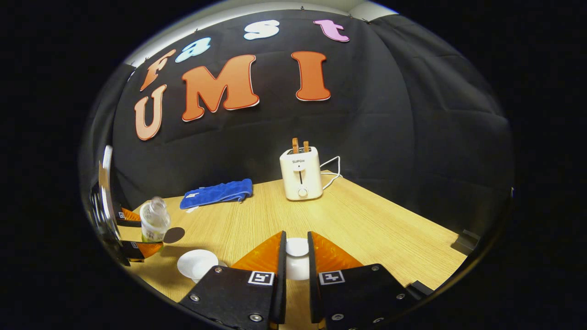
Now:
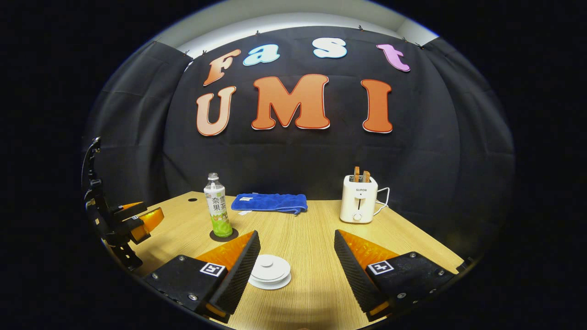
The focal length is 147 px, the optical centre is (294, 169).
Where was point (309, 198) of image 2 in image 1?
[256, 181]
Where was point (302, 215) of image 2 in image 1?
[248, 200]
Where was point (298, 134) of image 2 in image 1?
[229, 116]
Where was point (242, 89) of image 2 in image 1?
[173, 85]
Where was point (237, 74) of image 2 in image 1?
[169, 73]
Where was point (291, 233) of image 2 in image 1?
[234, 223]
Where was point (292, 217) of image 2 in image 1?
[237, 204]
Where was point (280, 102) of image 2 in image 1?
[207, 89]
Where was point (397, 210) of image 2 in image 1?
[354, 179]
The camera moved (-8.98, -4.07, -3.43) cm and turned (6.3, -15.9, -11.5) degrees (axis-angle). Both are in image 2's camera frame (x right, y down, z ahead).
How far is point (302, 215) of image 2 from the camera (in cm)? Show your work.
In image 1: (248, 200)
Lens distortion: too large to triangulate
Estimated depth ≈ 57.0 cm
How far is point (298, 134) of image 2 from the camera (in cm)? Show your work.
In image 1: (229, 116)
Lens distortion: too large to triangulate
Estimated depth ≈ 67.1 cm
